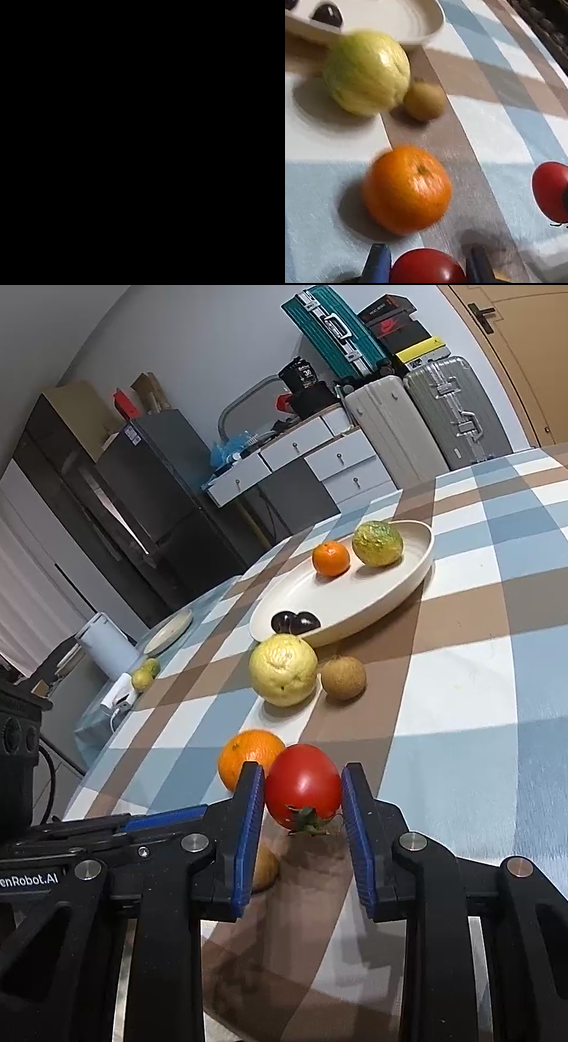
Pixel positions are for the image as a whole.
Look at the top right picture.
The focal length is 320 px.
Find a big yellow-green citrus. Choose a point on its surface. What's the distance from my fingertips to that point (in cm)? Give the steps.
Where the fingertips would meet: at (427, 254), depth ≈ 13.1 cm
Big yellow-green citrus: at (367, 73), depth ≈ 15.7 cm
Forward = object depth - fingertip depth = 15.7 - 13.1 = 2.6 cm
Right of the fingertips ≈ -3.1 cm
Down from the fingertips ≈ -8.5 cm
Total distance = sqrt(forward^2 + right^2 + down^2) = sqrt(2.6^2 + (-3.1)^2 + (-8.5)^2) = 9.4 cm
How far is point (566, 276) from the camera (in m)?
0.204
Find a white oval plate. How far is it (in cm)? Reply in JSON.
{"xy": [416, 19], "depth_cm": 29.1}
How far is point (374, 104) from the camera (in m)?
0.169
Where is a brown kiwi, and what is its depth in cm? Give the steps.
Position in the image: (424, 100)
Edge pixels: (413, 122), (435, 84)
Span in pixels = sqrt((435 - 413)^2 + (122 - 84)^2) = 44 px
True span ≈ 2.9 cm
Distance from the camera = focal length * true span / span in pixels = 320 * 2.9 / 44 = 21.1 cm
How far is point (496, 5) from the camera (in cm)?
50.9
